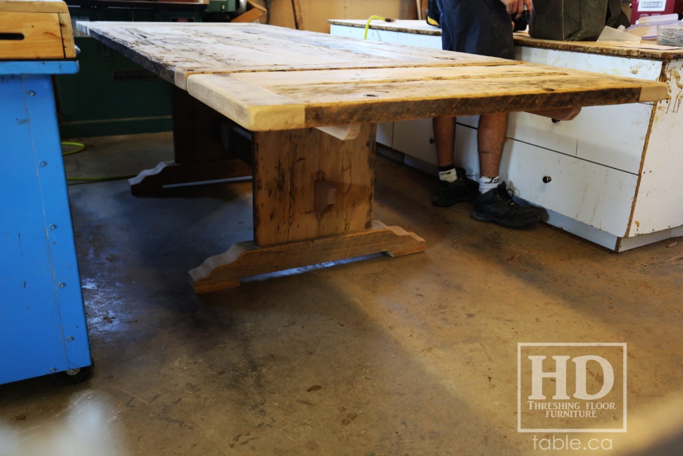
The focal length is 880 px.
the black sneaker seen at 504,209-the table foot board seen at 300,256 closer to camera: table foot board
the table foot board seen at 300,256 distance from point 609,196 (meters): 1.20
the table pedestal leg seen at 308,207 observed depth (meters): 3.16
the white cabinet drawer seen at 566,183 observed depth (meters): 3.50
